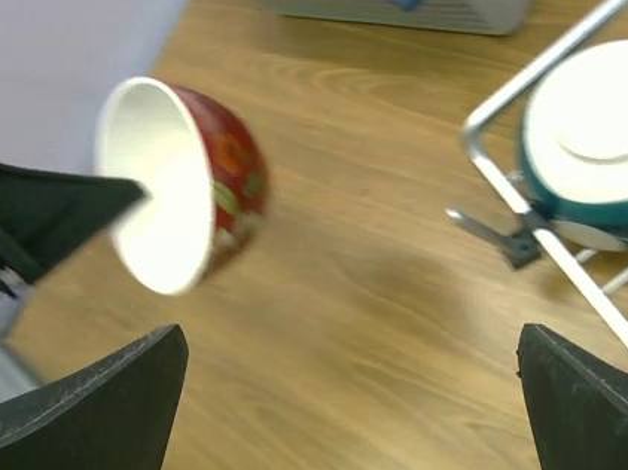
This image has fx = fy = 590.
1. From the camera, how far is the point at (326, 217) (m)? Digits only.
0.491
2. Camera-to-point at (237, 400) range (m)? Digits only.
0.479
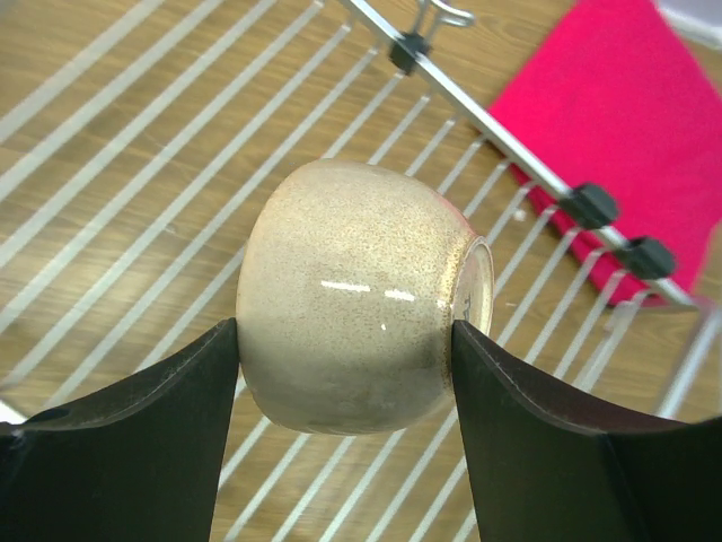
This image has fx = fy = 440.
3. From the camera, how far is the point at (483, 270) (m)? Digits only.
0.174
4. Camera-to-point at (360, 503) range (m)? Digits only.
0.303
